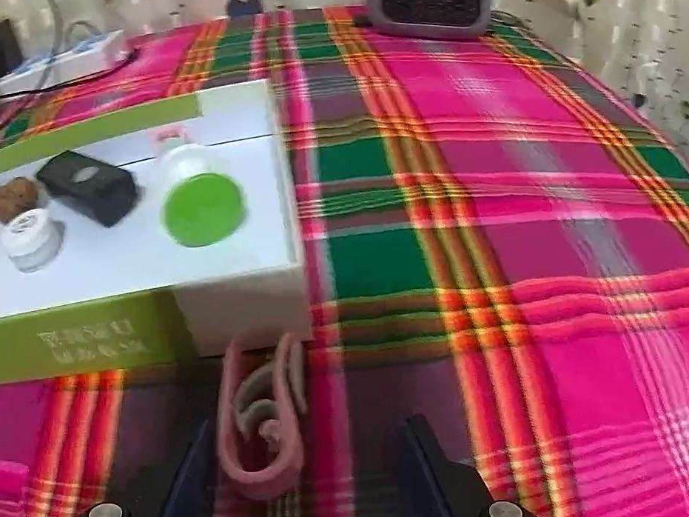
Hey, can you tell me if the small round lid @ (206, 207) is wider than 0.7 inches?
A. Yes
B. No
A. Yes
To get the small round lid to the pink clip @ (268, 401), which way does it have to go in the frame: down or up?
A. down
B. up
A. down
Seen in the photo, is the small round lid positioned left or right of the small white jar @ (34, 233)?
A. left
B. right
B. right
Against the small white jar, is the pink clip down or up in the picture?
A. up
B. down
B. down
